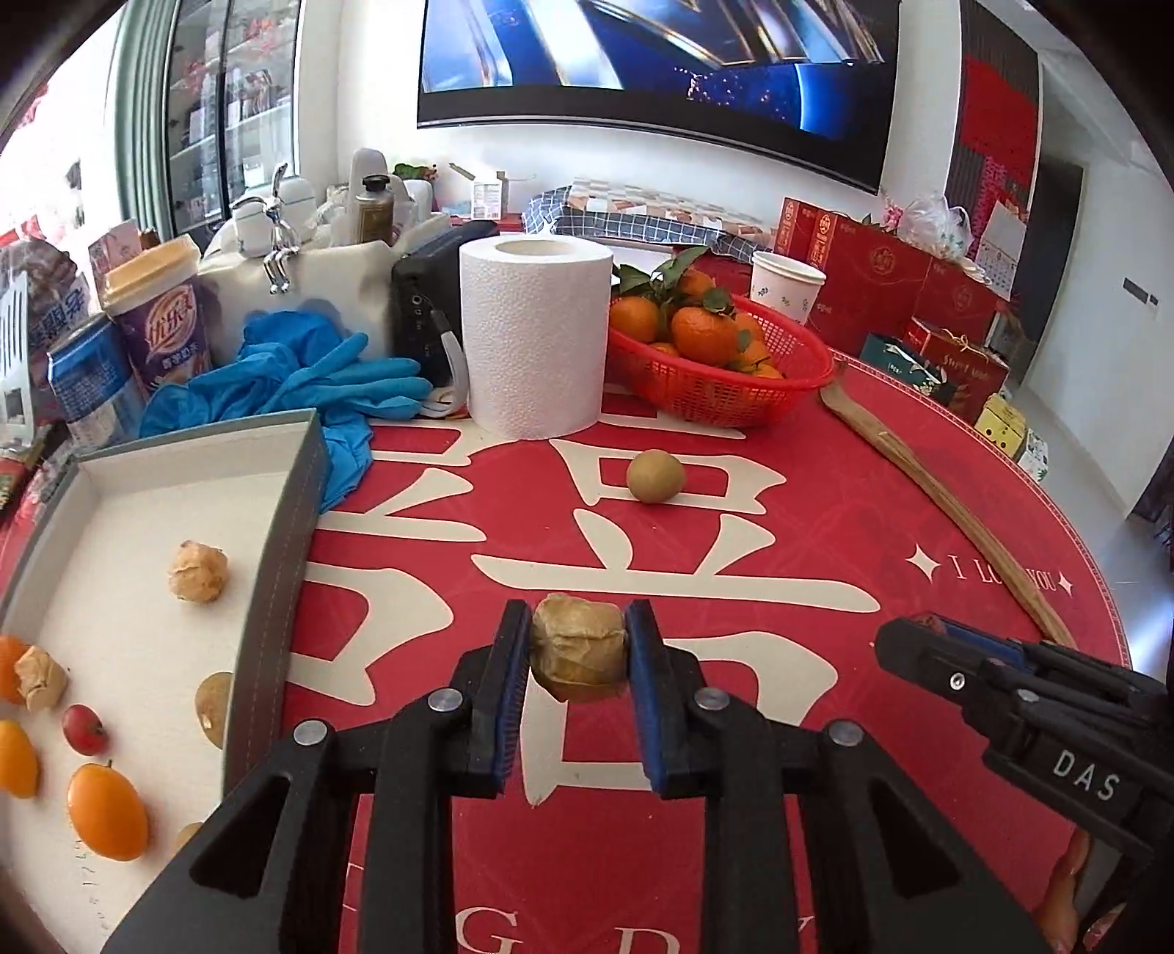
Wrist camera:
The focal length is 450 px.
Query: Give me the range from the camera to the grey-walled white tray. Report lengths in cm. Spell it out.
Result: Fifteen centimetres
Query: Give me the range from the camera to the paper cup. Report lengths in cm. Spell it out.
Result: Thirty-three centimetres
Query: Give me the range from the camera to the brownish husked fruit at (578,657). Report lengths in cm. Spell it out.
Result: Ten centimetres
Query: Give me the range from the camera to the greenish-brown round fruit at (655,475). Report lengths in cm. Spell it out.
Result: Twenty centimetres
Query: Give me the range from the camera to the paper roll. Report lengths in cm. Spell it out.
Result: Twenty centimetres
